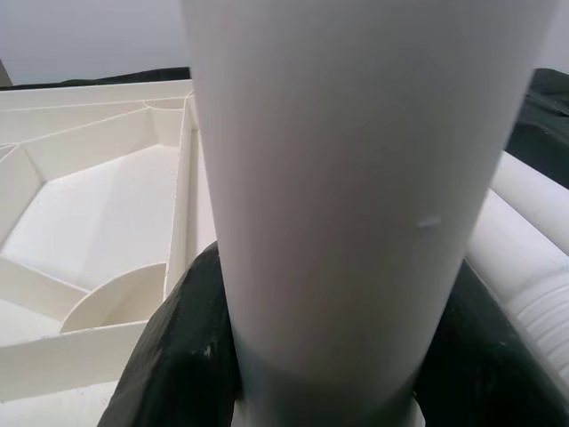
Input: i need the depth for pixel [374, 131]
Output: about 1.8 inches
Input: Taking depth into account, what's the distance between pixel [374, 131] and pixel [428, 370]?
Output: about 1.6 inches
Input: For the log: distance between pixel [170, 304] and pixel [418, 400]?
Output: about 1.8 inches
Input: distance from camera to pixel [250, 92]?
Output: about 1.9 inches
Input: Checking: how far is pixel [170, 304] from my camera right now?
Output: about 2.5 inches
